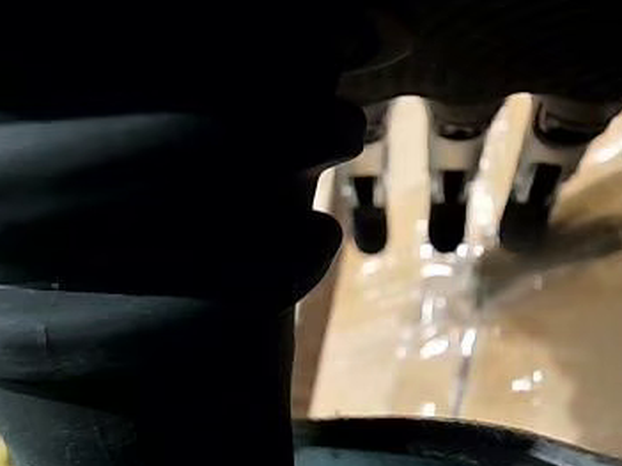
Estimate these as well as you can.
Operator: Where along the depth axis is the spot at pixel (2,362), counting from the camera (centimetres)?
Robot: Roughly 5.7 cm
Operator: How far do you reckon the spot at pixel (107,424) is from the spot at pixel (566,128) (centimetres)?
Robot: Roughly 10.0 cm
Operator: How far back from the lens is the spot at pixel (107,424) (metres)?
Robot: Roughly 0.062 m
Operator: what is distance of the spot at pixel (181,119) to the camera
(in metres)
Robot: Roughly 0.053 m
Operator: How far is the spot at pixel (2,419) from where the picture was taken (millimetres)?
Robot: Roughly 64 mm
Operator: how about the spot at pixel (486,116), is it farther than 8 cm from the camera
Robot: Yes
